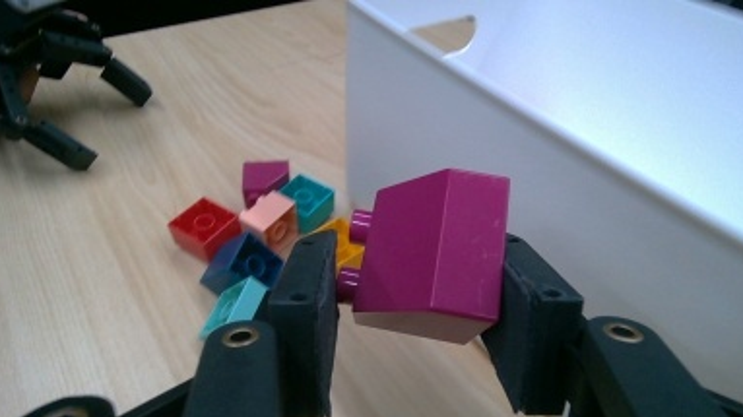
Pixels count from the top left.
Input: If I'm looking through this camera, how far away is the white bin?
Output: 11.6 inches
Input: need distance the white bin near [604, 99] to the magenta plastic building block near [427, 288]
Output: 11.1 inches
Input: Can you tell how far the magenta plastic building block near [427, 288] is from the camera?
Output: 3.3 inches
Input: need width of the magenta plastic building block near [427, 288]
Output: 1.2 inches
